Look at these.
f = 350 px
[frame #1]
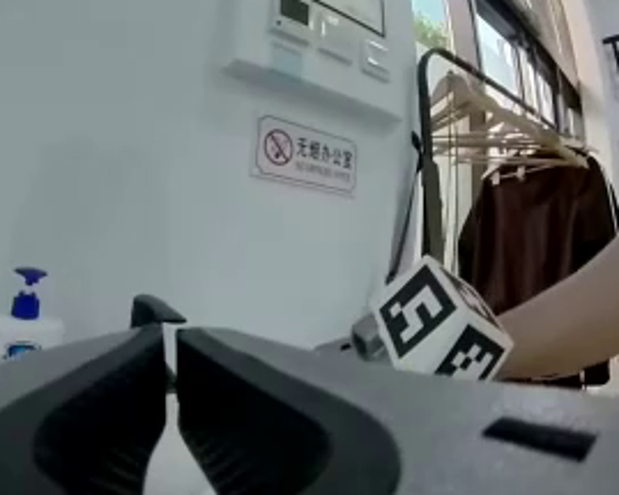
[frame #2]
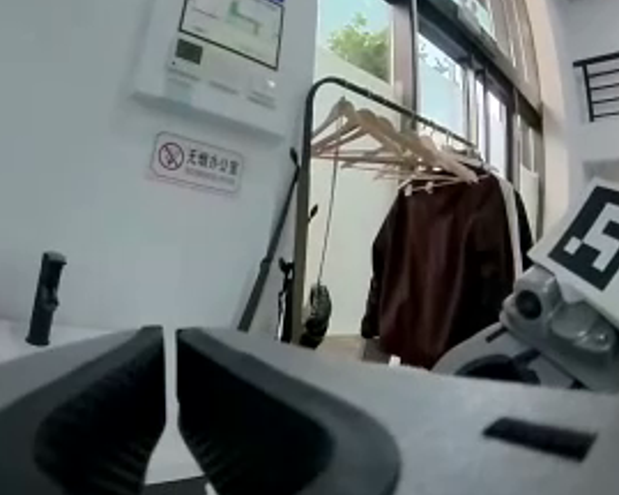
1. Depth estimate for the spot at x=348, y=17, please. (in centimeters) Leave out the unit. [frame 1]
65.8
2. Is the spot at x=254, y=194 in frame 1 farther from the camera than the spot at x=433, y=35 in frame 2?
No
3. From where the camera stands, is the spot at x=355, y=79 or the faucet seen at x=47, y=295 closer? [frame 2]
faucet seen at x=47, y=295
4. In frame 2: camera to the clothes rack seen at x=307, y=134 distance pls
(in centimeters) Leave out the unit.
94.1
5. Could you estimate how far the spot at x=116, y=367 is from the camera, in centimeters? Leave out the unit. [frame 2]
7.6
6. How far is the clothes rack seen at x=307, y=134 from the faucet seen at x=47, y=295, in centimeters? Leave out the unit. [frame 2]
75.3
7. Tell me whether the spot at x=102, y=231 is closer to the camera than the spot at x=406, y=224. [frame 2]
Yes
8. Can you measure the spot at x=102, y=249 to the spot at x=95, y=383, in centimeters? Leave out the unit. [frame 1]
44.9
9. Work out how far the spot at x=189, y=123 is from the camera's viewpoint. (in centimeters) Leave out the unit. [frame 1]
50.2
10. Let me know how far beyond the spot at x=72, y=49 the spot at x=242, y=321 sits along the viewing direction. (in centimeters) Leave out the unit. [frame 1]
26.3
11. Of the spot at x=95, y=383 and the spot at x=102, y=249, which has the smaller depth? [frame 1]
spot at x=95, y=383
